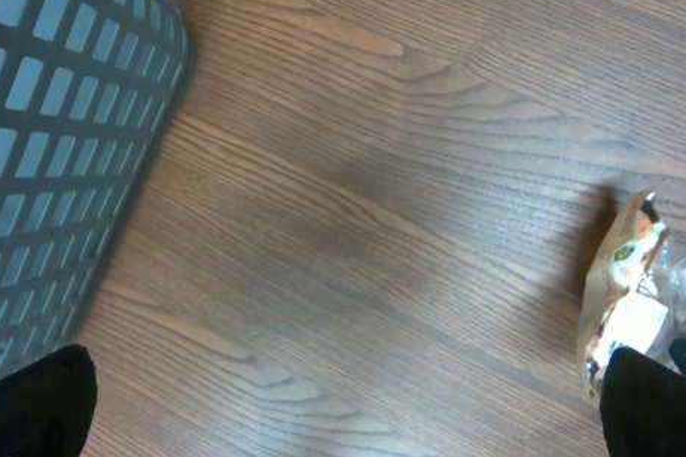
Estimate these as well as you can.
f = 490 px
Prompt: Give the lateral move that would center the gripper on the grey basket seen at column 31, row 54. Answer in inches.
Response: left: 6.0

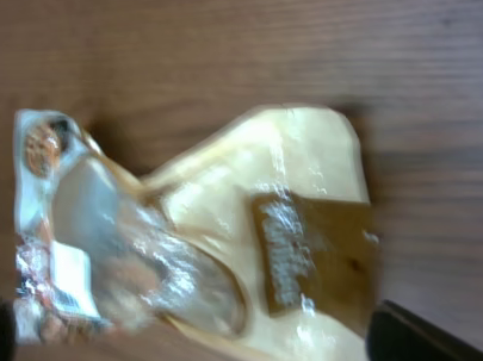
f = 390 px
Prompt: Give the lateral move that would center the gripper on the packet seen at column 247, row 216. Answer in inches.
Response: right: 1.1

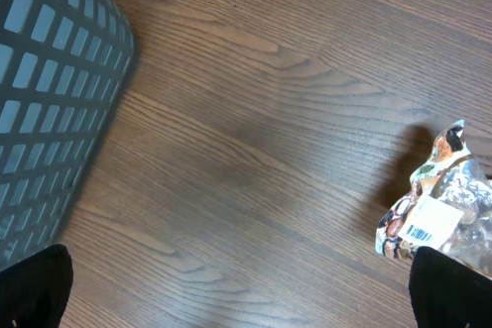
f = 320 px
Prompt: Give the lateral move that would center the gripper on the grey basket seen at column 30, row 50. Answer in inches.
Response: left: 6.0

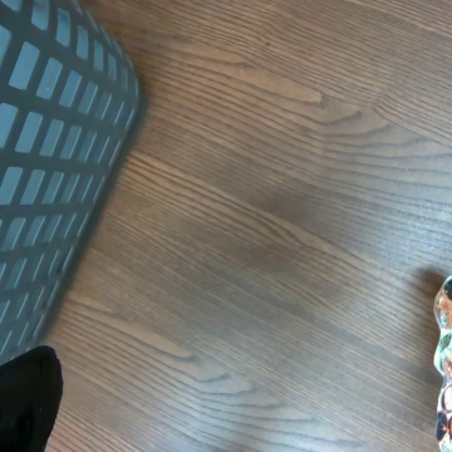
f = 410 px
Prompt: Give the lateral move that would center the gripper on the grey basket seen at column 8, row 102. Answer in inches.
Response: left: 6.0

